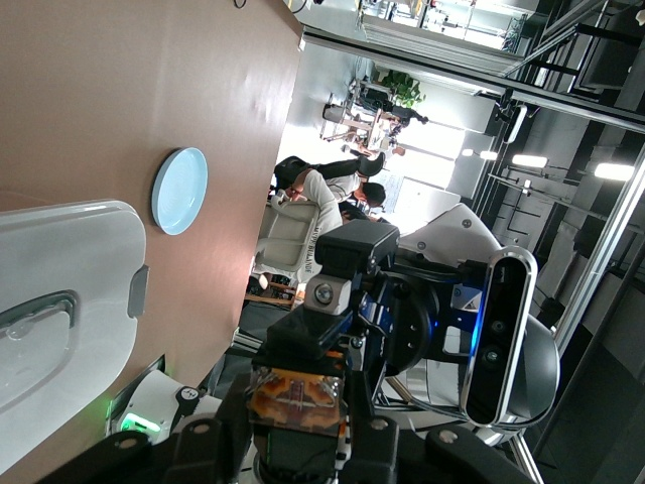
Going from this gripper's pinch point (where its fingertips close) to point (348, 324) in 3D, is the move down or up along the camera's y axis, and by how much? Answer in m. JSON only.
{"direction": "up", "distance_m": 0.027}

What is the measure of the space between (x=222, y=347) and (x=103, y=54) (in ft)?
3.79

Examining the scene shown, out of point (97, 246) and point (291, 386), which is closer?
point (291, 386)

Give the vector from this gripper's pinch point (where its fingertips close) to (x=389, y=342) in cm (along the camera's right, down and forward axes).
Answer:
(4.9, -0.3, 7.5)

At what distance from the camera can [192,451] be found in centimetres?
10.3

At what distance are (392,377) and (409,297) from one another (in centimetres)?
5.9

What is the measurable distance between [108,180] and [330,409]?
60.2cm

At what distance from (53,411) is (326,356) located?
1.268ft

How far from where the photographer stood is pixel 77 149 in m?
0.53

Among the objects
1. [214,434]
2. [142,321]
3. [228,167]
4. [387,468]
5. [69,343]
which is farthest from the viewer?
[228,167]

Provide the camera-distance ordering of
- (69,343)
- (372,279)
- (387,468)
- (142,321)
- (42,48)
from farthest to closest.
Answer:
(142,321) > (42,48) > (69,343) > (372,279) > (387,468)

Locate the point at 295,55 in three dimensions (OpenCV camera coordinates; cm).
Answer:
(-10.1, -63.9, 130.7)

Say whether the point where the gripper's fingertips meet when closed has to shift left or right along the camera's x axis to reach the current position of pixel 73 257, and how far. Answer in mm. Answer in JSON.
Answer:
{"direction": "left", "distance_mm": 225}

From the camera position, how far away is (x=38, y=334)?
1.131 ft

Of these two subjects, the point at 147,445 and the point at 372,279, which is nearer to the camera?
the point at 147,445

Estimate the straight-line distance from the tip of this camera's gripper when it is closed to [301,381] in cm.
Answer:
3.6

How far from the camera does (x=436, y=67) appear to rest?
1375 mm

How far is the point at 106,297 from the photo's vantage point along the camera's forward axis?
42.5 centimetres

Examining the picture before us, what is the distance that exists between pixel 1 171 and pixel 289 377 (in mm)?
477

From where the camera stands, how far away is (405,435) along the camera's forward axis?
12.1cm

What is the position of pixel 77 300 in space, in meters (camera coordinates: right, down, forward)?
(-0.244, 0.054, 0.381)

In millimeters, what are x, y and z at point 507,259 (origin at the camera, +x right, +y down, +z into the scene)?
(99, 7, 211)

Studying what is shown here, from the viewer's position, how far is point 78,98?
501mm

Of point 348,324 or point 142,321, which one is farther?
point 142,321

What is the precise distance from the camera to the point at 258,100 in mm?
1106

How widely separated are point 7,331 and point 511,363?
1.218 feet

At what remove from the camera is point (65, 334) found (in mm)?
377
